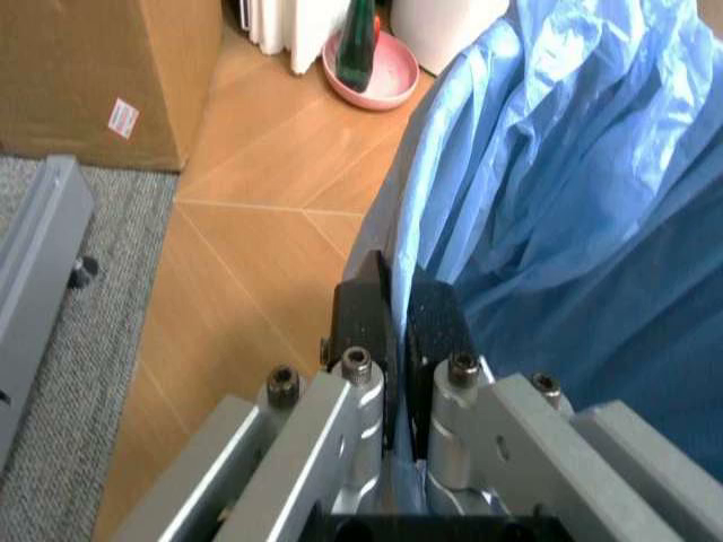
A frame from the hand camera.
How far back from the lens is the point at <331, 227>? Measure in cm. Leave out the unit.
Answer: 60.2
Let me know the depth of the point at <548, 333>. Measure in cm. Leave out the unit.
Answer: 25.0
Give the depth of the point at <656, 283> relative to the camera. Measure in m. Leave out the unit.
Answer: 0.207
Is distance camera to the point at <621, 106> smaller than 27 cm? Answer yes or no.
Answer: yes
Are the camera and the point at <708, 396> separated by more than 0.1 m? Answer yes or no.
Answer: yes
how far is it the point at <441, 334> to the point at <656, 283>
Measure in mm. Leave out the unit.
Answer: 183
